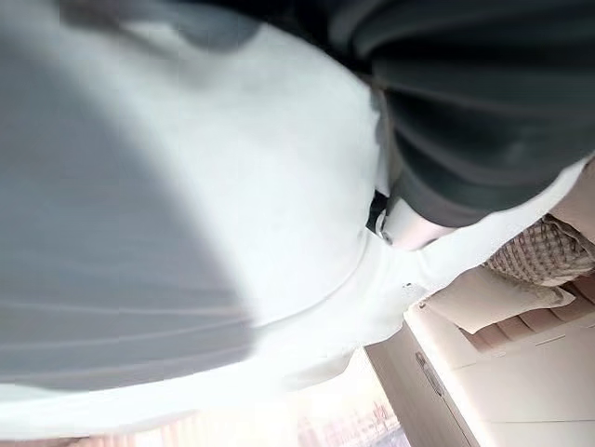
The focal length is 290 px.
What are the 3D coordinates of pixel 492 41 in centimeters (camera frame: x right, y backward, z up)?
(6.5, -10.0, 6.8)

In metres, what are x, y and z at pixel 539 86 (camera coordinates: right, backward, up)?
(0.083, -0.102, 0.054)

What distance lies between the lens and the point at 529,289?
3.724ft

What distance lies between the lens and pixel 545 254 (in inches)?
41.17

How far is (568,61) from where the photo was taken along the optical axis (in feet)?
0.31

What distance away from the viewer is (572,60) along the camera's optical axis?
0.304 feet

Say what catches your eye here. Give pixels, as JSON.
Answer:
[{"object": "woven basket", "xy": [544, 256]}, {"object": "white cloth", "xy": [233, 234]}]

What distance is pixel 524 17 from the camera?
8.8 cm

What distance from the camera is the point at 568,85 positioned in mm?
99

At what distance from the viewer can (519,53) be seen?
9.8 cm

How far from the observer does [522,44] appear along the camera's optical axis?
94mm
